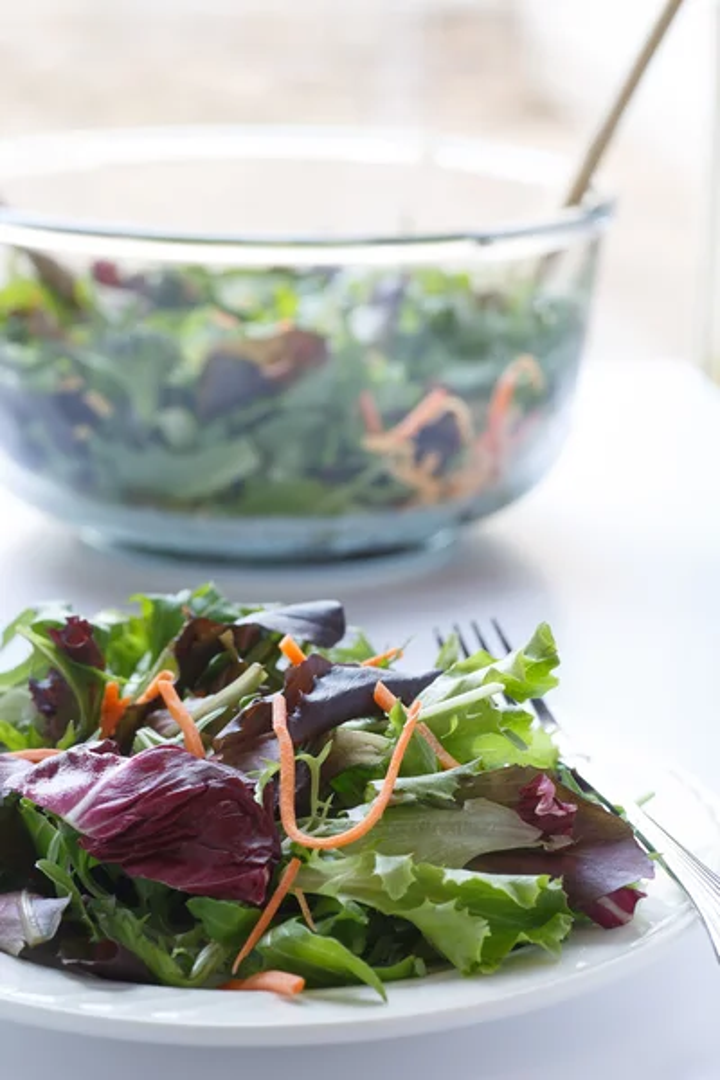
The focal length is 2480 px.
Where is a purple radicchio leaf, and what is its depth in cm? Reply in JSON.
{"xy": [162, 818], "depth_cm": 58.7}
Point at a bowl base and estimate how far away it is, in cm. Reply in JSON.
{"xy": [288, 567], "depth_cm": 93.4}
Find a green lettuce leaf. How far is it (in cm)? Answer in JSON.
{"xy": [452, 904], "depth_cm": 56.8}
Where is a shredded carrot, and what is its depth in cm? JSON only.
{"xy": [290, 782], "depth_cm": 60.0}
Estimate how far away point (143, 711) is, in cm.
67.1
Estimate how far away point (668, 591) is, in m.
0.967
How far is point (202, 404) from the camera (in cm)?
88.0
